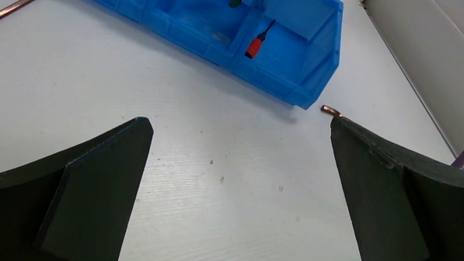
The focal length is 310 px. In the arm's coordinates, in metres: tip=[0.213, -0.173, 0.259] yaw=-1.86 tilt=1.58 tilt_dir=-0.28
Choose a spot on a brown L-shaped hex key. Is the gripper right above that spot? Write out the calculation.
Brown L-shaped hex key: at (11, 8)
Spot straight below the gripper: (150, 241)
Gap right in the picture ≈ -0.247 m
Gap up in the picture ≈ 0.268 m
Picture right, in the arm's axes = (cos(yaw), sin(yaw)) = (cos(-1.86), sin(-1.86)) = (-0.285, -0.958)
Picture up, in the arm's axes = (-sin(yaw), cos(yaw)) = (0.958, -0.285)
Move = gap right * picture right + gap up * picture up = -0.247 * (-0.285, -0.958) + 0.268 * (0.958, -0.285) = (0.327, 0.160) m
New position = tip + move = (0.213, -0.173) + (0.327, 0.160) = (0.540, -0.013) m
Distance to move = sqrt(0.327^2 + 0.160^2) = 0.364 m
Lined up (within 0.02 m)? 0.364 >= 0.02, so no
